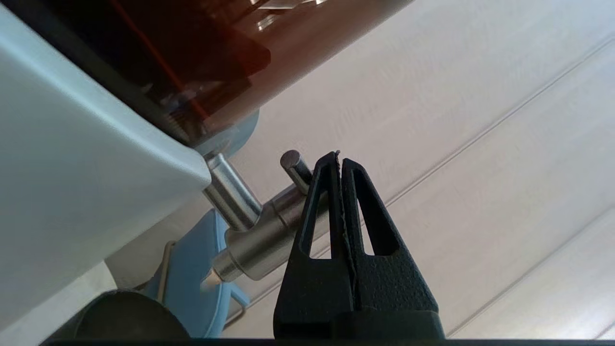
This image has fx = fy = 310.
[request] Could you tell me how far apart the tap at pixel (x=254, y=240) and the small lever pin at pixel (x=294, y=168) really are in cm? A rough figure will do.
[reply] 4 centimeters
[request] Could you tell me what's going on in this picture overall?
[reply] A black two-fingered gripper is positioned at a metal tap with a small pin-like lever, which is attached to a container with a dark reddish-brown, see-through upper part and a pale base. The view is tilted, with a light panelled surface marked by thin lines behind. Near the bottom there is also a light blue object and a dark, rounded shape.
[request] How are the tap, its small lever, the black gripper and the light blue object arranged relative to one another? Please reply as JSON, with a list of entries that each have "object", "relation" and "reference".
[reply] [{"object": "small lever", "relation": "on", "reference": "tap"}, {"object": "black gripper", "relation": "next to", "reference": "tap"}, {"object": "light blue object", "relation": "next to", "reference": "tap"}]
